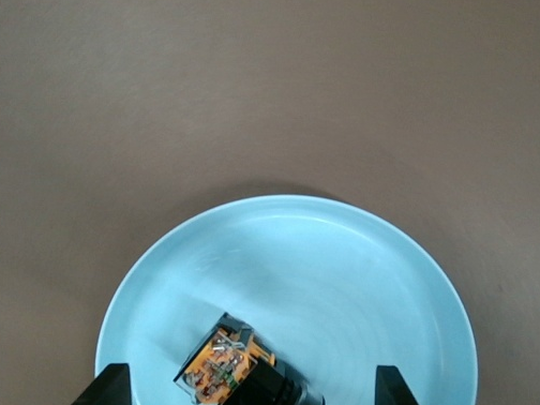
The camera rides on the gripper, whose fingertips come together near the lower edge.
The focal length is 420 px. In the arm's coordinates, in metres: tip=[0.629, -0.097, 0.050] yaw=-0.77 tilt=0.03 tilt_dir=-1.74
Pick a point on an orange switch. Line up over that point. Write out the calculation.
Orange switch: at (248, 386)
Spot straight below the gripper: (255, 354)
Error right in the picture ≈ -0.004 m
Error up in the picture ≈ -0.013 m
Picture right, in the arm's axes = (cos(yaw), sin(yaw)) = (cos(-0.77), sin(-0.77)) = (0.718, -0.696)
Picture up, in the arm's axes = (-sin(yaw), cos(yaw)) = (0.696, 0.718)
Move = error right × picture right + error up × picture up = -0.004 × (0.718, -0.696) + (-0.013) × (0.696, 0.718) = (-0.012, -0.007) m
New position = tip + move = (0.629, -0.097) + (-0.012, -0.007) = (0.617, -0.104) m
Length of the move = √((-0.012)² + (-0.007)²) = 0.014 m
Already lined up (within 0.02 m)? 0.014 < 0.02, so yes
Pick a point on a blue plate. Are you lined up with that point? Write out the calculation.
Blue plate: at (306, 258)
Spot straight below the gripper: (255, 354)
Error right in the picture ≈ 0.026 m
Error up in the picture ≈ 0.042 m
Picture right, in the arm's axes = (cos(yaw), sin(yaw)) = (cos(-0.77), sin(-0.77)) = (0.718, -0.696)
Picture up, in the arm's axes = (-sin(yaw), cos(yaw)) = (0.696, 0.718)
Move = error right × picture right + error up × picture up = 0.026 × (0.718, -0.696) + 0.042 × (0.696, 0.718) = (0.048, 0.012) m
New position = tip + move = (0.629, -0.097) + (0.048, 0.012) = (0.677, -0.085) m
Length of the move = √(0.048² + 0.012²) = 0.049 m
Lined up (within 0.02 m)? 0.049 ≥ 0.02, so no
